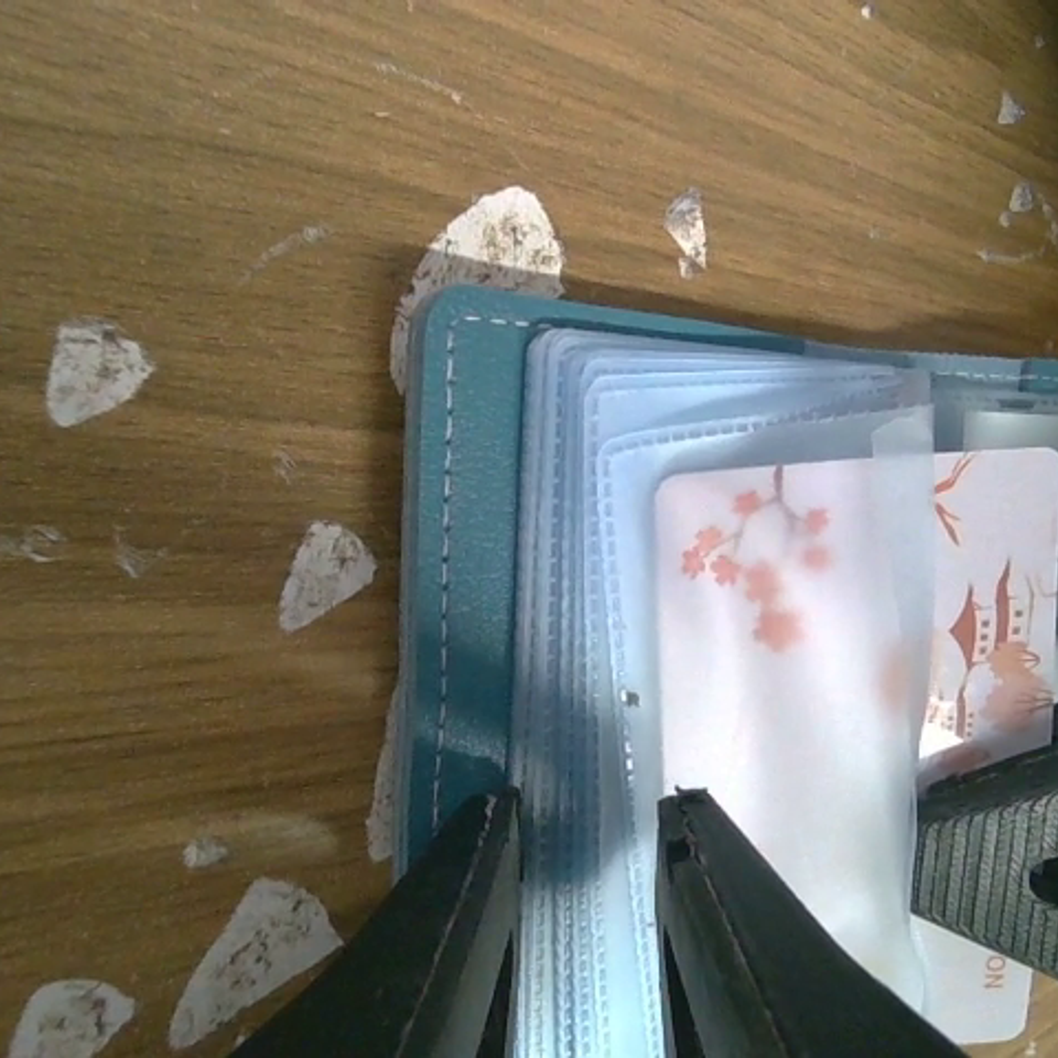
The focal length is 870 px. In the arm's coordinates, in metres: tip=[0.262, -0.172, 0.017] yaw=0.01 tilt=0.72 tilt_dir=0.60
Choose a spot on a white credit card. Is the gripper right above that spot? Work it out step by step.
White credit card: pixel (805, 640)
Spot straight below the gripper: (586, 847)
Offset right in the picture ≈ 0.029 m
Offset up in the picture ≈ 0.021 m
Picture right, in the arm's axes = (cos(yaw), sin(yaw)) = (cos(0.01), sin(0.01)) = (1.000, 0.010)
Picture up, in the arm's axes = (-sin(yaw), cos(yaw)) = (-0.010, 1.000)
Move = offset right × picture right + offset up × picture up = 0.029 × (1.000, 0.010) + 0.021 × (-0.010, 1.000) = (0.029, 0.021) m
Goal = tip + move = (0.262, -0.172) + (0.029, 0.021) = (0.291, -0.151) m
Distance to move = √(0.029² + 0.021²) = 0.036 m
Lined up (within 0.02 m)? 0.036 ≥ 0.02, so no
